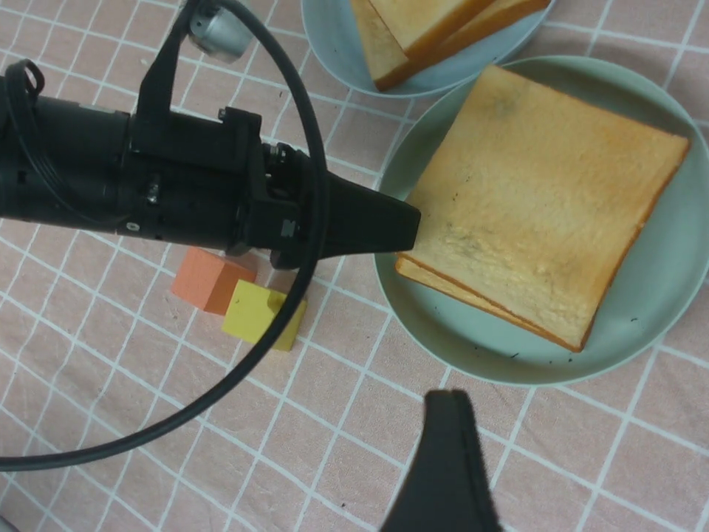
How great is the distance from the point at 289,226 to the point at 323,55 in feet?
0.74

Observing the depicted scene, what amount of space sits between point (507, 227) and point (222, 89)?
0.28 meters

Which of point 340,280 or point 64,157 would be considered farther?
point 340,280

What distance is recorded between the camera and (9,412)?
54.1 cm

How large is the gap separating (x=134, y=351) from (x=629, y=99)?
1.224 feet

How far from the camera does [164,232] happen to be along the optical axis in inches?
11.12

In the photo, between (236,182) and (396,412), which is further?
(396,412)

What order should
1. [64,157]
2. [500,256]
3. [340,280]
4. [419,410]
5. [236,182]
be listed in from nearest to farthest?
[64,157], [236,182], [500,256], [419,410], [340,280]

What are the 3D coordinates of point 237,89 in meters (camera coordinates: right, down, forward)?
(-0.089, -0.135, 0.513)

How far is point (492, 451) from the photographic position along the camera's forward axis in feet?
1.21

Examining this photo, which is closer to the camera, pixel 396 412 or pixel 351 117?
pixel 396 412

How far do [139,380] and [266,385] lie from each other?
11.1 centimetres

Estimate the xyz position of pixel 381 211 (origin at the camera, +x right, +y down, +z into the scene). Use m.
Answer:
(0.013, -0.027, 0.327)

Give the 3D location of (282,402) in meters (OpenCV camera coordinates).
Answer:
(-0.047, 0.089, 0.434)

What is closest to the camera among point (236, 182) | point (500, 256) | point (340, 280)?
point (236, 182)

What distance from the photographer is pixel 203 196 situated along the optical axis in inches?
10.83

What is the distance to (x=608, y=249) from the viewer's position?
0.33 metres

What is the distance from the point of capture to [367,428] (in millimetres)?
404

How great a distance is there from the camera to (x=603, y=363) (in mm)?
340

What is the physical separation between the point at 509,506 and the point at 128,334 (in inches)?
11.96

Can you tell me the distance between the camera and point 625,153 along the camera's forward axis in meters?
0.33

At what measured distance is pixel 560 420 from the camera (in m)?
0.36

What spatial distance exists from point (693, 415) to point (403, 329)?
0.529 feet
